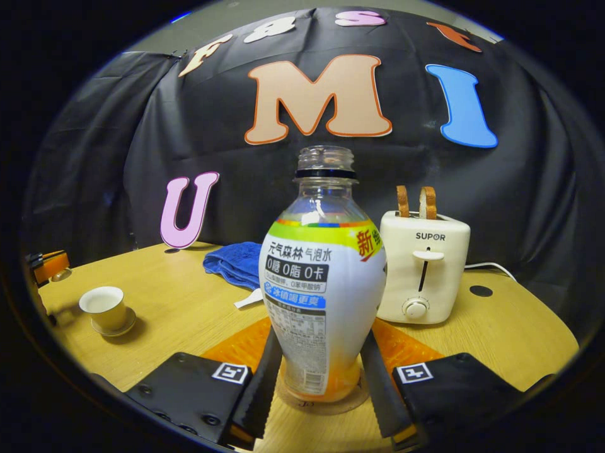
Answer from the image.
What's the depth of point (226, 294) in this frame? -> About 0.341 meters
What's the distance to point (244, 245) from the camera position? -> About 0.547 meters
What's the distance to point (432, 241) from the camera position? -> About 0.192 meters
the depth at point (339, 351)? -> About 0.077 meters
How much extra depth does point (220, 230) have over point (247, 262)? -> About 0.226 meters
depth from camera for point (376, 85) -> About 0.364 meters
